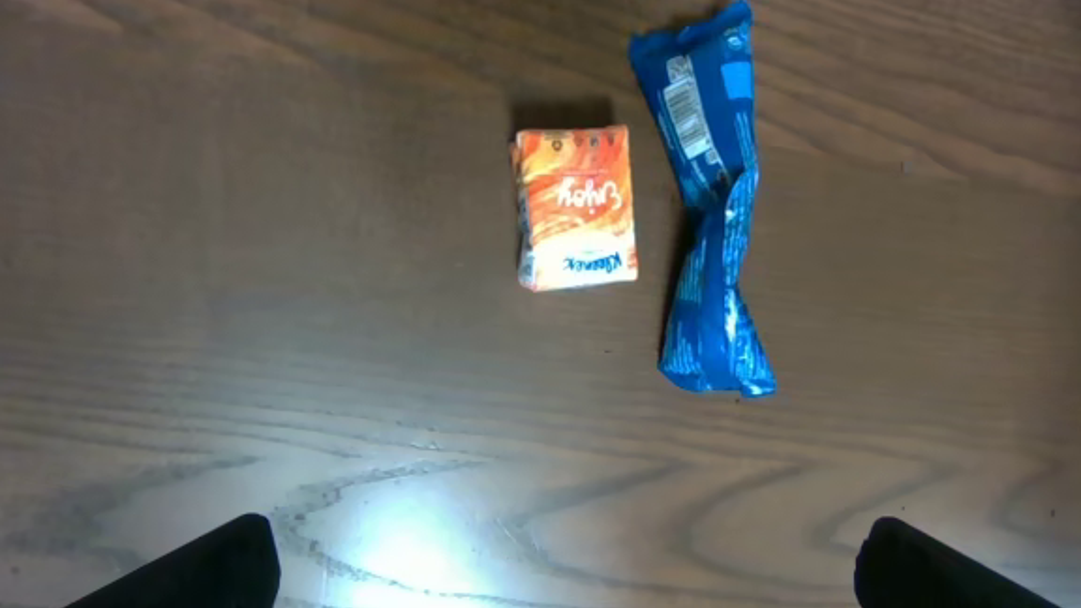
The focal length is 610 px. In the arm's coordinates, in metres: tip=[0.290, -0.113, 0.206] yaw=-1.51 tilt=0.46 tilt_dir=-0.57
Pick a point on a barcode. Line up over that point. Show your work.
Barcode: at (682, 100)
Spot straight below the gripper: (440, 364)
Offset right in the picture ≈ 0.112 m
Offset up in the picture ≈ 0.129 m
Picture right, in the arm's axes = (cos(yaw), sin(yaw)) = (cos(-1.51), sin(-1.51)) = (0.061, -0.998)
Picture up, in the arm's axes = (-sin(yaw), cos(yaw)) = (0.998, 0.061)
Move = offset right × picture right + offset up × picture up = 0.112 × (0.061, -0.998) + 0.129 × (0.998, 0.061) = (0.136, -0.104) m
Target = tip + move = (0.290, -0.113) + (0.136, -0.104) = (0.426, -0.217) m
Distance to move = √(0.136² + (-0.104)²) = 0.171 m
Lined up before moving (within 0.02 m)? 0.171 ≥ 0.02, so no
